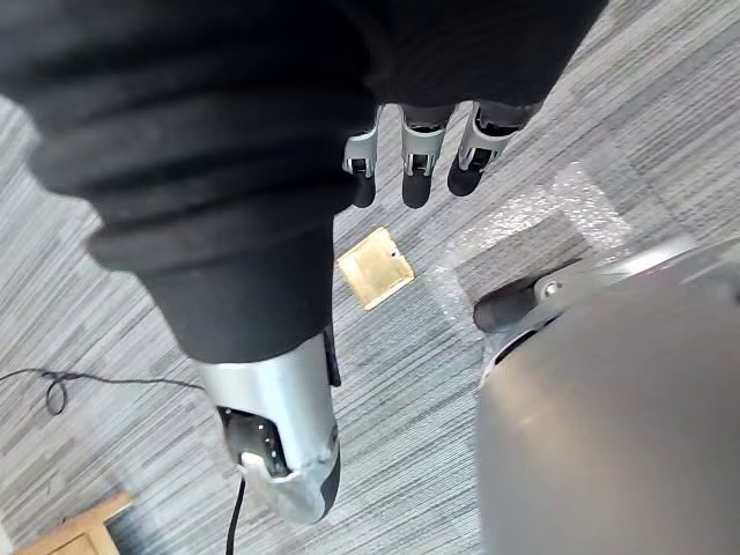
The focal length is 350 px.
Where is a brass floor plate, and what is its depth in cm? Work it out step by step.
Pixel: (376, 271)
Edges: (358, 242), (392, 294)
Apparent size = sqrt((392 - 358)**2 + (294 - 242)**2) = 62 px
Actual size ~ 10.9 cm
Distance = focal length * actual size / apparent size = 350 * 10.9 / 62 = 61.5 cm
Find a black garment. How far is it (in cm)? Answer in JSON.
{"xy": [199, 118], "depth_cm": 4.3}
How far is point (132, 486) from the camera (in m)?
0.805
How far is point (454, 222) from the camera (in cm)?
56.7
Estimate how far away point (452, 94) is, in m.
0.077
